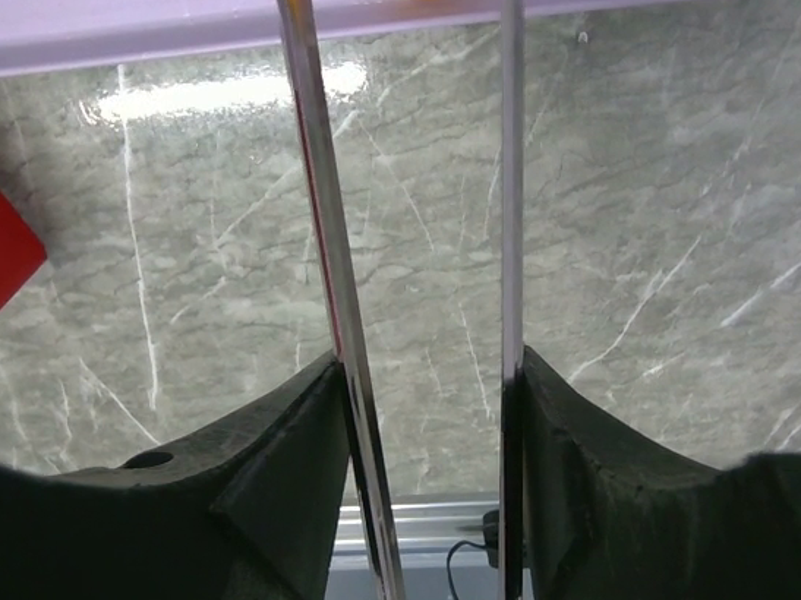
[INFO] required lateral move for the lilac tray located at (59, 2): Left
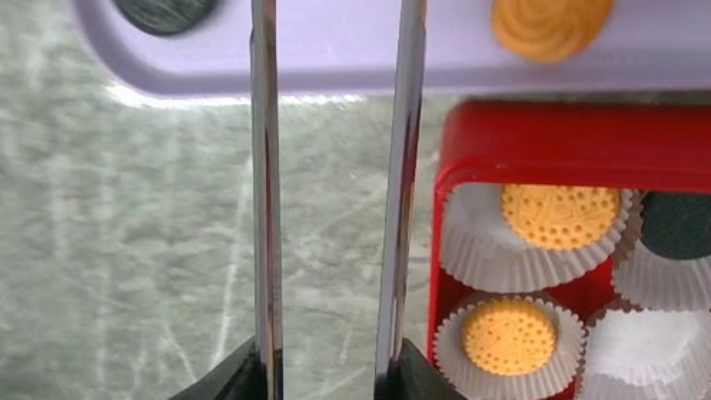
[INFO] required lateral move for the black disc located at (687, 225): Right
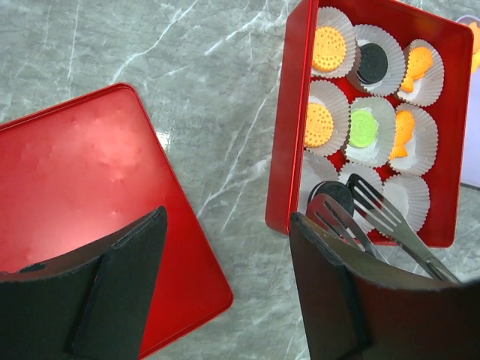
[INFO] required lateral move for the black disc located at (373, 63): Right
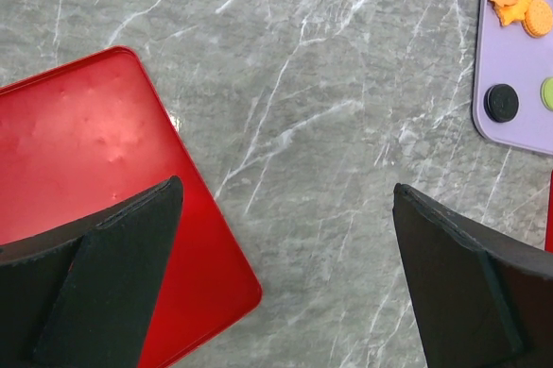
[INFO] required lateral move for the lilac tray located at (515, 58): Right
